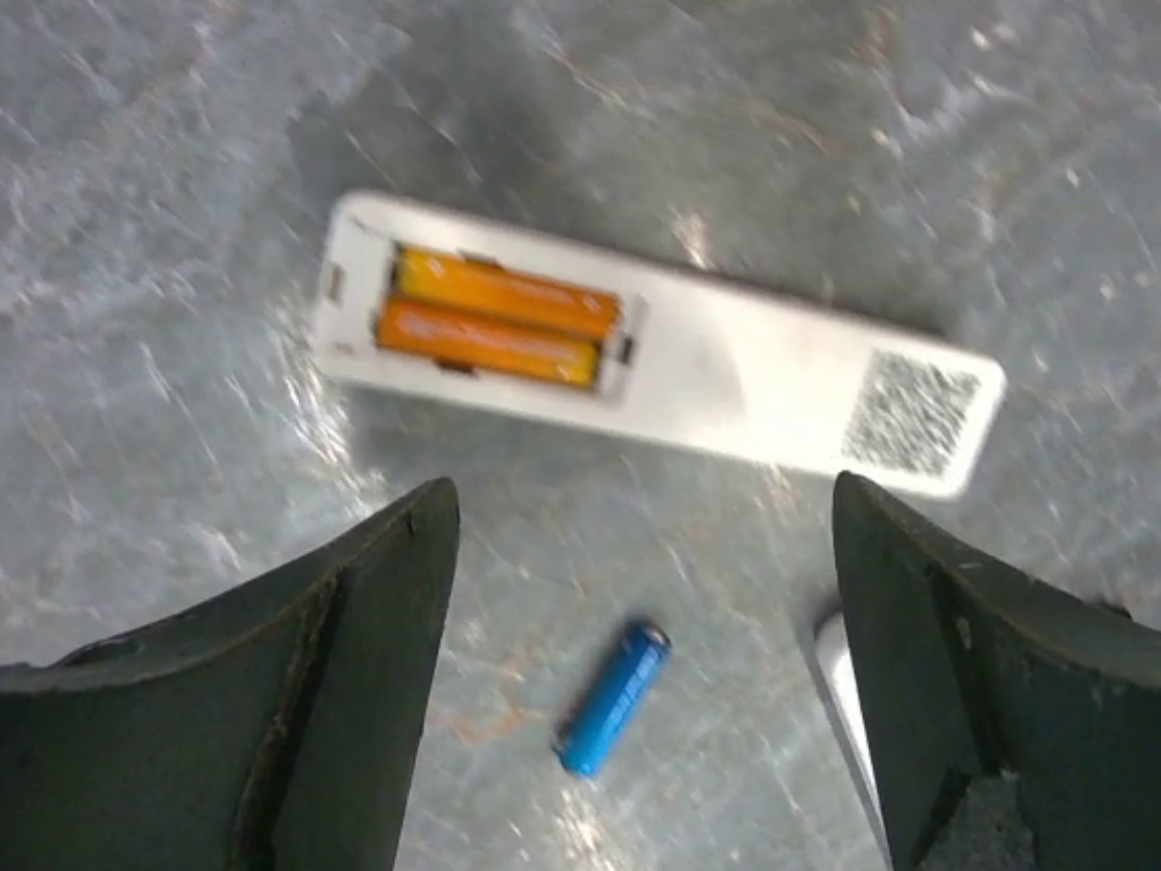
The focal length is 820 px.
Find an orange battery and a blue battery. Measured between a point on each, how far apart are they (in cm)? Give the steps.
Orange battery: pixel (458, 283), depth ≈ 15.6 cm
Blue battery: pixel (596, 727), depth ≈ 20.7 cm
Offset across the image ≈ 10.8 cm
Depth offset = 20.7 − 15.6 = 5.1 cm
Straight-line distance = √(offset across the image² + depth offset²) = √(10.8² + 5.1²) = 11.9 cm
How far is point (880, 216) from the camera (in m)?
0.19
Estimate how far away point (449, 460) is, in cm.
18.7
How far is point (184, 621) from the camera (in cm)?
8.4
